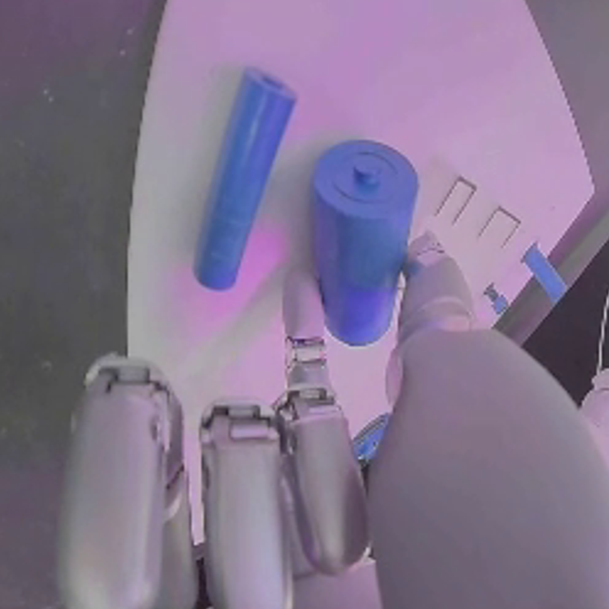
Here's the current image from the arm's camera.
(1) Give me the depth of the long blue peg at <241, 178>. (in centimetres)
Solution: Estimated at 8.2 cm.
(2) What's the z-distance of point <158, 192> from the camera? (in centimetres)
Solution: Roughly 8.8 cm from the viewpoint.
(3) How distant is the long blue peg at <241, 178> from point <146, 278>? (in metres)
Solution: About 0.043 m, straight-line.
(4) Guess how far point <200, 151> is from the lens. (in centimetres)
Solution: Roughly 8.7 cm from the viewpoint.
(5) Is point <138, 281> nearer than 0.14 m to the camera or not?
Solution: Yes
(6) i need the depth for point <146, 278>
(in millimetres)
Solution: The camera is 101 mm from point <146, 278>.
